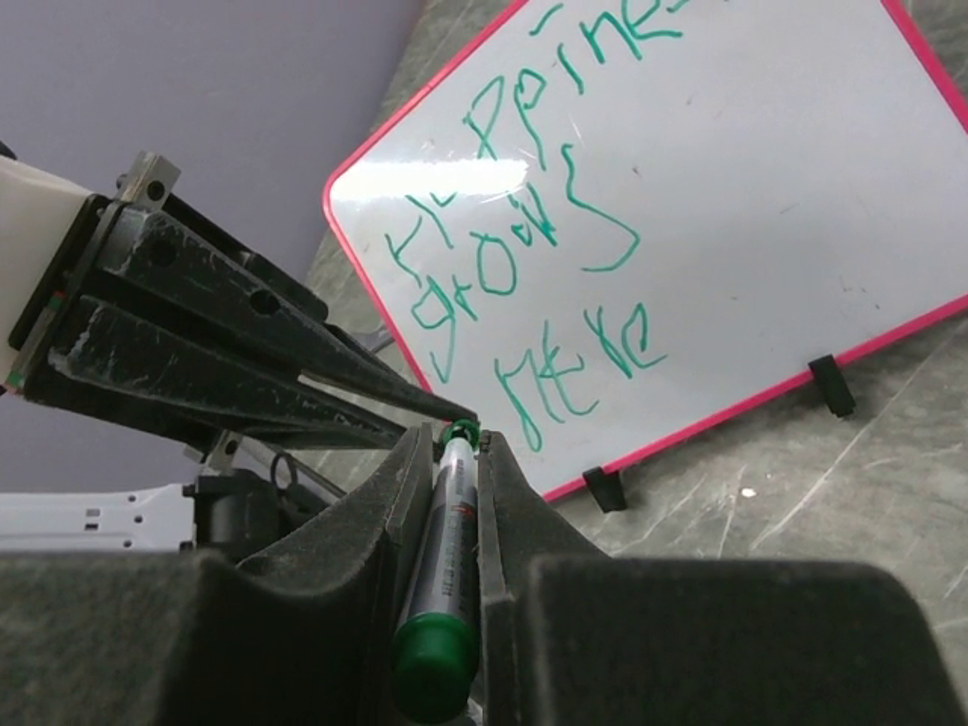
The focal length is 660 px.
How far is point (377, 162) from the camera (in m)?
0.457
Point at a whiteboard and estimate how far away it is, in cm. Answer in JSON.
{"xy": [685, 195], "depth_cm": 37.1}
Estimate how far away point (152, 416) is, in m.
0.208
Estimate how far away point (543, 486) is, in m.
0.446
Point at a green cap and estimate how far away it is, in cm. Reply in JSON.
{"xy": [436, 651], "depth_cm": 7.4}
